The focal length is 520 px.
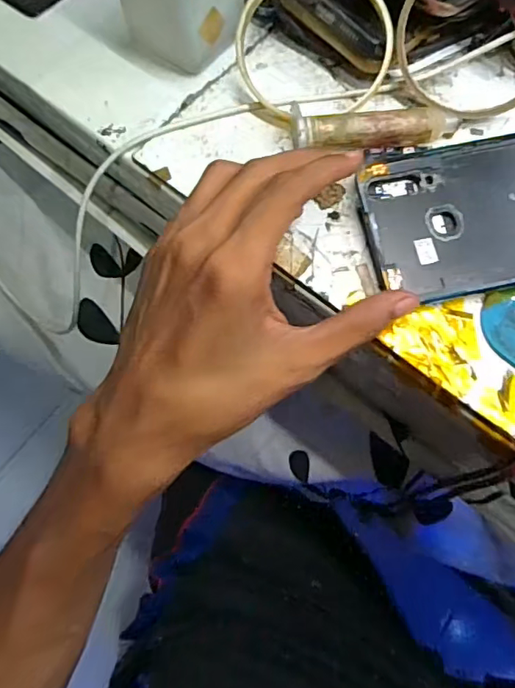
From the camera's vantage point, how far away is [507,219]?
0.241 metres

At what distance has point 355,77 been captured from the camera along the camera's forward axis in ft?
0.899

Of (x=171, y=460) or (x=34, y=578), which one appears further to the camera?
(x=34, y=578)

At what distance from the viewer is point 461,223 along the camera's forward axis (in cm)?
24.2

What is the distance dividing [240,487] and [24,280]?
26.1cm

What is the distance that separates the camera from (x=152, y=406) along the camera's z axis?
214 mm

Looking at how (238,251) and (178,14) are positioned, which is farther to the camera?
(178,14)

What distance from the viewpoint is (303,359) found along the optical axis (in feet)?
0.714

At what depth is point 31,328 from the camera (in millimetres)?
449

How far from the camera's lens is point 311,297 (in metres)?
0.248

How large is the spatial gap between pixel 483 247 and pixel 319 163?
94 millimetres

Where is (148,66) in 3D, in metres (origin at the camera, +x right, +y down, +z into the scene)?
(-0.066, -0.165, 0.290)

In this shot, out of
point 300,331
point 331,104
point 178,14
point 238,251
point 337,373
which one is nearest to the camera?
point 238,251

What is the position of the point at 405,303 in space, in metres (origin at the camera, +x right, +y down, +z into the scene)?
(0.063, -0.018, 0.218)

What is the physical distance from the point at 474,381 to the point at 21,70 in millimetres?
299

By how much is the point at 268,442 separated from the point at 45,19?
1.073 ft

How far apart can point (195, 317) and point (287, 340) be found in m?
0.039

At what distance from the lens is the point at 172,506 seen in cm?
52.2

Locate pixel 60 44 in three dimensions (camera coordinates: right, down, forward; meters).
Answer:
(-0.121, -0.182, 0.297)

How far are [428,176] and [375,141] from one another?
0.032 m

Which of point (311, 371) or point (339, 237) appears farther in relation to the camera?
point (339, 237)

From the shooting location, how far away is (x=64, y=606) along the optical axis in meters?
0.270

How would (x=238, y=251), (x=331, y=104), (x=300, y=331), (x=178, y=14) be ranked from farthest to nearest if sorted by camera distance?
(x=331, y=104)
(x=178, y=14)
(x=300, y=331)
(x=238, y=251)
